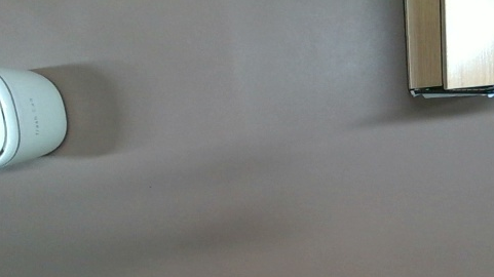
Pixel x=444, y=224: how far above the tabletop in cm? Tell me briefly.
It's 0.0 centimeters up.
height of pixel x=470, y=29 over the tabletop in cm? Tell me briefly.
It's 16.0 centimeters up.
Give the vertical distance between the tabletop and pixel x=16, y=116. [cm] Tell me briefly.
It's 12.4 centimeters up.
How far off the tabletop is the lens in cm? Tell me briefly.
It's 60.5 centimeters up.
